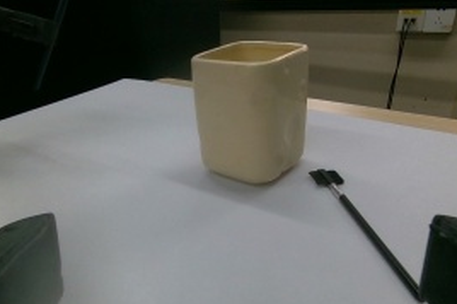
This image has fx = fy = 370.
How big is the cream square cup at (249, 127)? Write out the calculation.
Real size ≈ 13.7 cm
Endpoints: (249, 41), (249, 181)
Size in the image = 181 - 41 = 140 px
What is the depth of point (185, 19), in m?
1.312
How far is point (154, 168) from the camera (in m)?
0.394
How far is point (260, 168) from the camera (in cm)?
32.7
